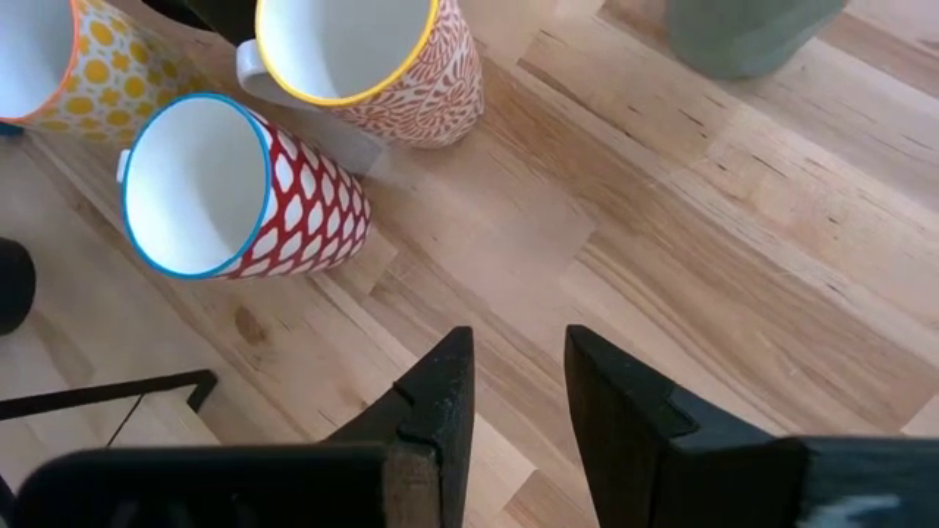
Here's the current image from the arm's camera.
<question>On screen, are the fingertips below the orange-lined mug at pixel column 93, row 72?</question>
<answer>Yes</answer>
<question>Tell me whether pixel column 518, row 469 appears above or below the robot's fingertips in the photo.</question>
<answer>Below</answer>
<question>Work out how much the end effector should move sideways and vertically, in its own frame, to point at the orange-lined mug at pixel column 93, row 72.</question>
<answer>Left by 21.3 centimetres / up by 6.3 centimetres</answer>
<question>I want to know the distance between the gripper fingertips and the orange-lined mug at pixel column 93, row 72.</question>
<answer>About 28.1 centimetres</answer>
